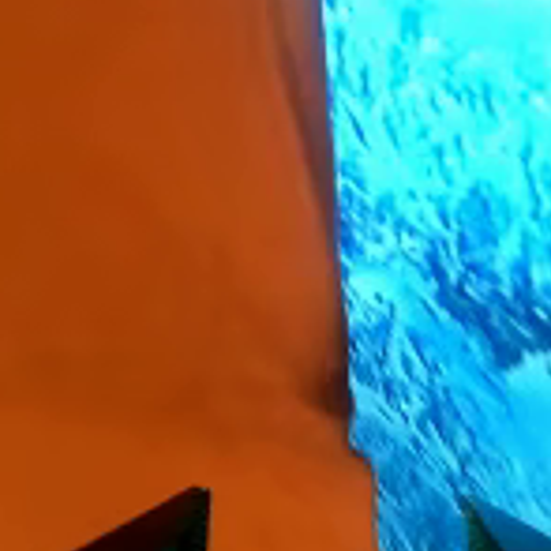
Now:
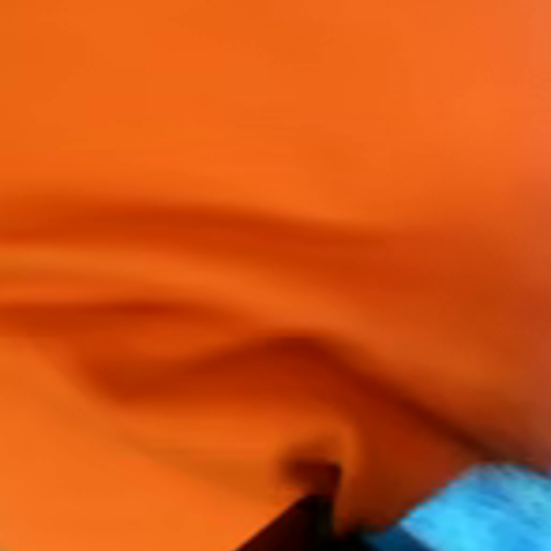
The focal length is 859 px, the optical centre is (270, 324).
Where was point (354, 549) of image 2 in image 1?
on the gripper
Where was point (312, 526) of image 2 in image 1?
on the gripper
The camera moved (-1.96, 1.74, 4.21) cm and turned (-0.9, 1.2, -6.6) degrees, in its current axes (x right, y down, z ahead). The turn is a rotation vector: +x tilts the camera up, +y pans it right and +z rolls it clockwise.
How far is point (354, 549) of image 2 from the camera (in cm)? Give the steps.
Same point in image 1: it moves with the camera, so can't triangulate
Depth: about 13.2 cm
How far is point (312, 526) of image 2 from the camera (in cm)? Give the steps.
Same point in image 1: it moves with the camera, so can't triangulate
Depth: about 14.0 cm
